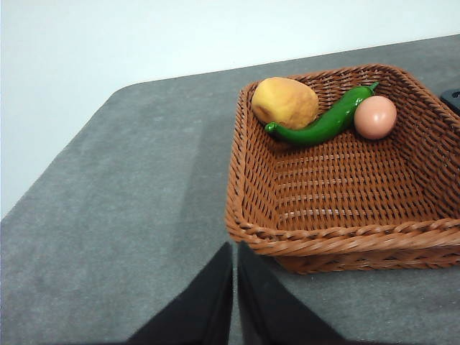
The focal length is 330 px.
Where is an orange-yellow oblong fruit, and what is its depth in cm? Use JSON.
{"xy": [284, 103], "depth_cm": 34.5}
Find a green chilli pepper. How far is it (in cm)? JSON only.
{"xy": [323, 122], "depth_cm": 37.0}
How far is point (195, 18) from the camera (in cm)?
66.0
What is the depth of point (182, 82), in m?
0.693
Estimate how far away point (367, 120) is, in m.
0.348
